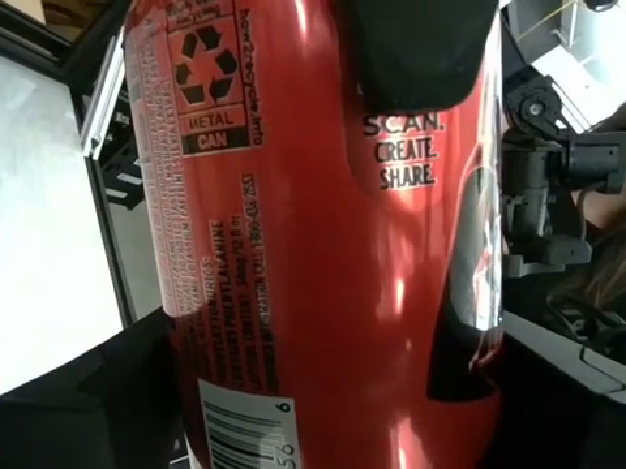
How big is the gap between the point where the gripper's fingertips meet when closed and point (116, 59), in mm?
479

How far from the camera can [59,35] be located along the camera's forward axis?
50.2 centimetres

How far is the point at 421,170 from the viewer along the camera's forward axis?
56mm

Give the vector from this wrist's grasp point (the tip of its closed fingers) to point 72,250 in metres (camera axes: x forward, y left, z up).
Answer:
(0.276, 0.232, 0.004)

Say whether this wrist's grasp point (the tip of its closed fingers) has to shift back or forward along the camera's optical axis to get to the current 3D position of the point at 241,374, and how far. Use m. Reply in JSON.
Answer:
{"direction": "back", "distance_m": 0.047}

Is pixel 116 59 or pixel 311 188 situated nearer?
pixel 311 188

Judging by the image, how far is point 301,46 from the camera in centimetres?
5.1

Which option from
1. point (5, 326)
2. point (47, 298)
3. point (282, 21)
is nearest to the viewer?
point (282, 21)

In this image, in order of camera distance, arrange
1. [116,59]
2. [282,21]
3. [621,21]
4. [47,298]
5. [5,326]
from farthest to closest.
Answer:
[621,21], [116,59], [47,298], [5,326], [282,21]

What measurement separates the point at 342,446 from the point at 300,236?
32 mm

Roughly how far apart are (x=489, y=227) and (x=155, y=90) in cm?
5.3

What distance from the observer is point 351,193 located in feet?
0.182

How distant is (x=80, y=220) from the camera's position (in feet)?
1.357

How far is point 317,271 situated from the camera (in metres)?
0.057

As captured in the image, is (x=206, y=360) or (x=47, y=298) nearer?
(x=206, y=360)

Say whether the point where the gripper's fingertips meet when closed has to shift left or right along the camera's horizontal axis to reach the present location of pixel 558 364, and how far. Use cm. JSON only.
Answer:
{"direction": "right", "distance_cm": 3.8}

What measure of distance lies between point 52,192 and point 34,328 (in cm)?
15.1

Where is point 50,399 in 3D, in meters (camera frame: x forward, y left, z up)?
(0.052, 0.035, -0.022)

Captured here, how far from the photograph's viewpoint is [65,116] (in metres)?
0.475

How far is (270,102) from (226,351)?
3.6 cm

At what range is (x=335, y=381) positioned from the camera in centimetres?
6.0

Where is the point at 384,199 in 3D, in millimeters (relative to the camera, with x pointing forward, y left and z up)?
(56, -9, 4)

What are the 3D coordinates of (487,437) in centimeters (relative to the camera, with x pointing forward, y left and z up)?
(7.0, -2.8, -3.3)

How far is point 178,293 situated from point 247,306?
14mm

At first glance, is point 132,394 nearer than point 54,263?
Yes

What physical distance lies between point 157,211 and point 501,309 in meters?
0.057

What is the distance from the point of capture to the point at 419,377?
0.061 meters
